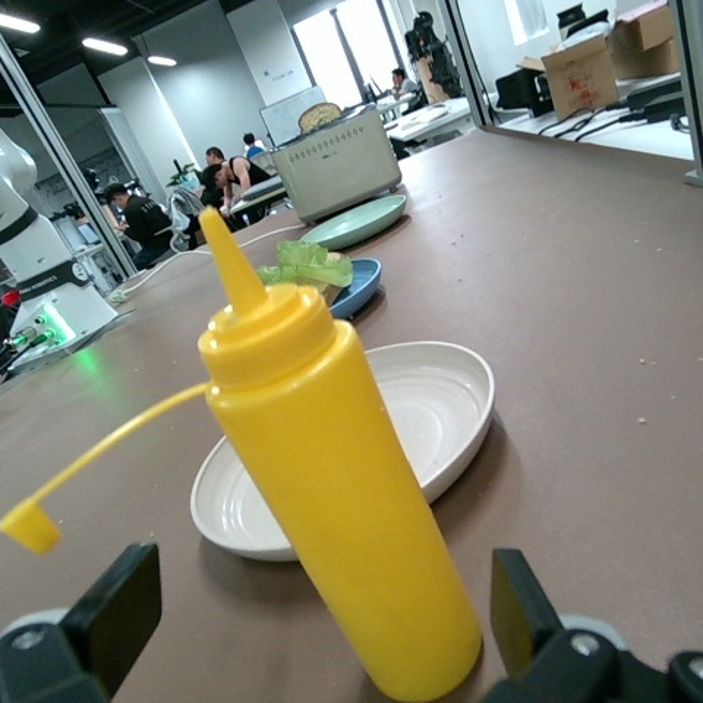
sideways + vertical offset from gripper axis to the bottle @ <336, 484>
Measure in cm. 0 centimetres to the right, then 2 centimetres up.
